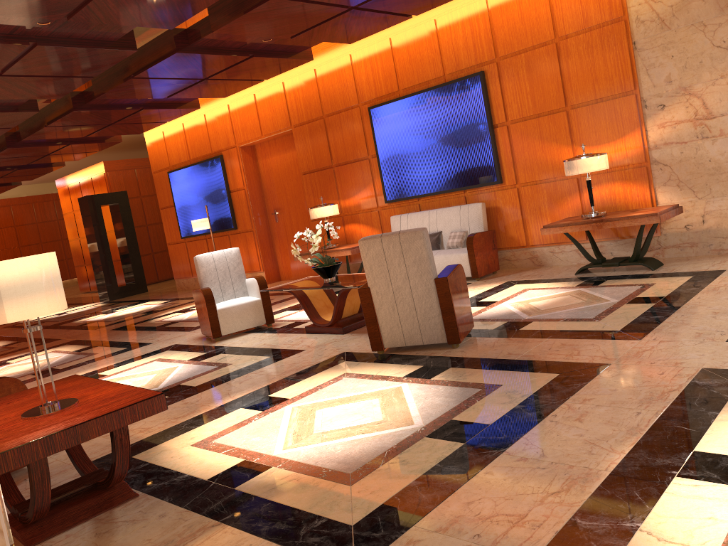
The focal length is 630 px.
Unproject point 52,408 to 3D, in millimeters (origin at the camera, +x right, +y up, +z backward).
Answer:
(-1470, -759, -2977)

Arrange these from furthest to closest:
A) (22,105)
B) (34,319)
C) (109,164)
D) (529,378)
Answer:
1. (109,164)
2. (34,319)
3. (22,105)
4. (529,378)

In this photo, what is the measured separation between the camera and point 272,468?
318cm

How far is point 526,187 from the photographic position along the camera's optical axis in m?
7.95

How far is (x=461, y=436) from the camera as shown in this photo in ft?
10.3

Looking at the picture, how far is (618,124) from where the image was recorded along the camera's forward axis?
7.06 metres

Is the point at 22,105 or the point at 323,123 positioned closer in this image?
the point at 22,105

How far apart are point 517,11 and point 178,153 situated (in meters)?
7.97

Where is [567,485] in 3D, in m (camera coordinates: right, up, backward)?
(0.80, -0.93, -2.48)

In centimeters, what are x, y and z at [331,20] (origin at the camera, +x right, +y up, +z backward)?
(-36, 255, -707)

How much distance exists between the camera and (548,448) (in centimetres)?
283

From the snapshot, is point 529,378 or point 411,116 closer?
point 529,378

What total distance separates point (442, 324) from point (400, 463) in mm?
1944

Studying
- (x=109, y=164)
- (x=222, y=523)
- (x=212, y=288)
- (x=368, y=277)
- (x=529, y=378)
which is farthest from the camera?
(x=109, y=164)

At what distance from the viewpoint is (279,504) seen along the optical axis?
109 inches

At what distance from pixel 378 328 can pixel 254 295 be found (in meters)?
2.75

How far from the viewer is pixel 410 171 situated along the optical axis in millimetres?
9058

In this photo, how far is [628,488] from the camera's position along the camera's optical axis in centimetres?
237

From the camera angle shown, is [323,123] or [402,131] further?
[323,123]

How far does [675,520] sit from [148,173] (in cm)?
1739

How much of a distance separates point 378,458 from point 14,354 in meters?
7.68

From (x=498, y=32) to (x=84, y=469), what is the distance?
263 inches

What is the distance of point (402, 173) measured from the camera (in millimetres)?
9161
